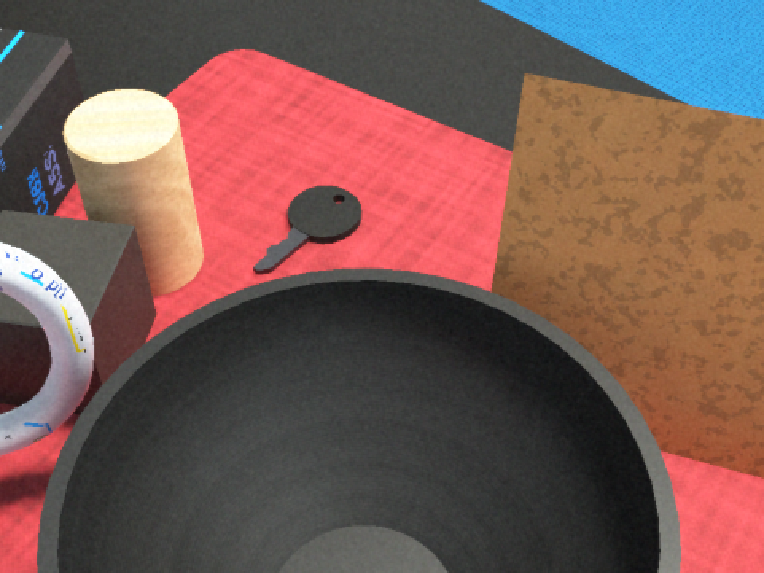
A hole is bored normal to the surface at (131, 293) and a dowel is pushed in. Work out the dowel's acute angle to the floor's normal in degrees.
90 degrees
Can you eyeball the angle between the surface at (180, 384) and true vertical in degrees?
18 degrees
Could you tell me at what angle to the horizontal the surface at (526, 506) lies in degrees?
47 degrees
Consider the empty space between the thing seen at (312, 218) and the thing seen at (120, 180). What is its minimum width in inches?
0.7 inches
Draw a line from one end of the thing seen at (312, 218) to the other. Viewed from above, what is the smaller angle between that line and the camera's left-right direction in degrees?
71 degrees
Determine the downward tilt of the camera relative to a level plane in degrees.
48 degrees
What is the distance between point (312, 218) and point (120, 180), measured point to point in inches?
3.0 inches
